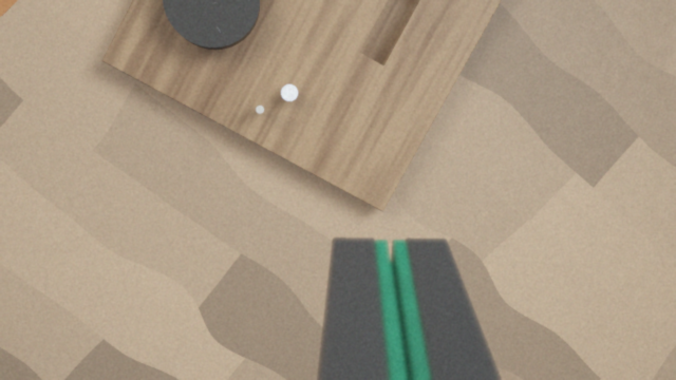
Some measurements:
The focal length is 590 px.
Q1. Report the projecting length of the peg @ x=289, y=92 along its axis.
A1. 9 millimetres

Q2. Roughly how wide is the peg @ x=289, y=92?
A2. 9 millimetres

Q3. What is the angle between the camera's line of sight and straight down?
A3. 11°

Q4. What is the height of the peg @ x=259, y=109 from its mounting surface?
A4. 19 millimetres

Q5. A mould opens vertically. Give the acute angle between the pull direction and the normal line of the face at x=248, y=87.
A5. 0°

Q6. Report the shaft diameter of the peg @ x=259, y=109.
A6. 4 millimetres

